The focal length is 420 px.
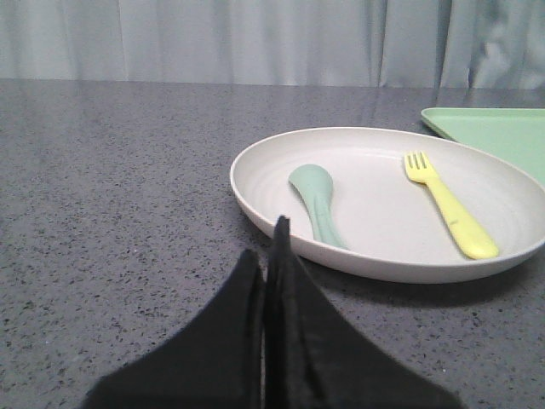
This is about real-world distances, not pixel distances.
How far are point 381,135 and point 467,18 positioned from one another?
43.6cm

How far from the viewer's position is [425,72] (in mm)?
744

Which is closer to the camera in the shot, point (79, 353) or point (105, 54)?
point (79, 353)

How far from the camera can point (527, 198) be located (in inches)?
12.10

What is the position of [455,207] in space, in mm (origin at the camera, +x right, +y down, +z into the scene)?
(134, 16, 309)

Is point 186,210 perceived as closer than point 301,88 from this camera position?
Yes

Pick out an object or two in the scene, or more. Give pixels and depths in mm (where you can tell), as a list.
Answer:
- fork [450, 207]: 310 mm
- plate [256, 200]
- grey-green utensil [317, 202]: 311 mm

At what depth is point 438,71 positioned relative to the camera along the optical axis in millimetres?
745

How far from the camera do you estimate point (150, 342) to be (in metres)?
0.20

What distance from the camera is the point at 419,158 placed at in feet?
1.27

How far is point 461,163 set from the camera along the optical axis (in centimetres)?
36.9

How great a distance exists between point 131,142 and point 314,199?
233mm

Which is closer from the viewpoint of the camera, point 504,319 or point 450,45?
point 504,319

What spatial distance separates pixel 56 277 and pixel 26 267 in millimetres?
24

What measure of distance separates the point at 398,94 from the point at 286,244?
2.096ft

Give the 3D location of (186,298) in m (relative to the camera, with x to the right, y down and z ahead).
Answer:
(-0.047, 0.061, 0.227)

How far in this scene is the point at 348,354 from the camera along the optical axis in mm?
70

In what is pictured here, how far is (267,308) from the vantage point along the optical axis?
0.11m
